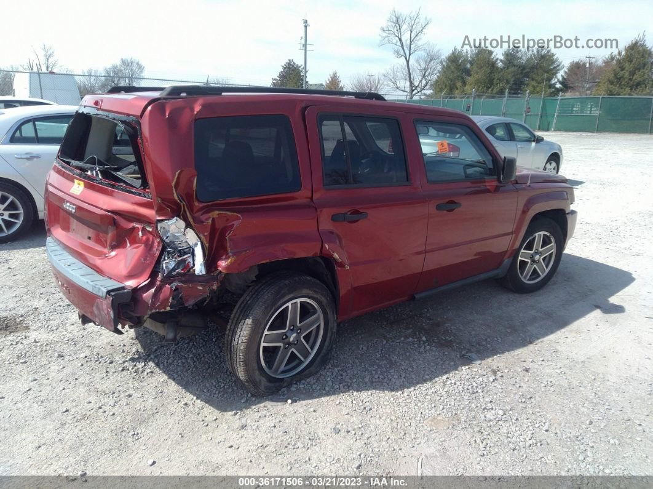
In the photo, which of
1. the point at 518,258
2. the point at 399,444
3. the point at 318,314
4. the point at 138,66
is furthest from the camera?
the point at 138,66

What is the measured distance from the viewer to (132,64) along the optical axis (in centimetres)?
3447

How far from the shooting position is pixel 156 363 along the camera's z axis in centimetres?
354

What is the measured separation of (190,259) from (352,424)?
1.38 m

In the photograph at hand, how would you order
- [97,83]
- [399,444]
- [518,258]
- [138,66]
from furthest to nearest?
[138,66] → [97,83] → [518,258] → [399,444]

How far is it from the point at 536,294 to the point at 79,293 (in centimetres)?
423

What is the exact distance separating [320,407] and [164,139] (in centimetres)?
187

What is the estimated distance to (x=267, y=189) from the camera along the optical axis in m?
3.00

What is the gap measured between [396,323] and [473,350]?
70 cm

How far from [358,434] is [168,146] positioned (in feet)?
6.46

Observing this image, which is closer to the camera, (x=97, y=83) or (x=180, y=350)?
(x=180, y=350)

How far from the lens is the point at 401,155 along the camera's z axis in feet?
12.1

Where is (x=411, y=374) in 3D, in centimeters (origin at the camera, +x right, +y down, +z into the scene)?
(61, 94, 351)

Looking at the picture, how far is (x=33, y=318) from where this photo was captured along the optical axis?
4113mm

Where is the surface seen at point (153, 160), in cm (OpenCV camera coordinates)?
(-94, -46, 265)

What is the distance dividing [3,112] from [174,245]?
5275mm

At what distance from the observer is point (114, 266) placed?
291cm

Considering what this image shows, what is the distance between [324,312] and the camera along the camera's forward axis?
336 centimetres

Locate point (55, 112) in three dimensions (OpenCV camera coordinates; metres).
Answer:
(-3.64, -1.78, 6.56)

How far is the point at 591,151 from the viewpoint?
18.7 metres

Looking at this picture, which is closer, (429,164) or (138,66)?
(429,164)

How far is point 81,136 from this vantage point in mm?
3547

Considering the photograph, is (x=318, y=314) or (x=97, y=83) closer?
(x=318, y=314)
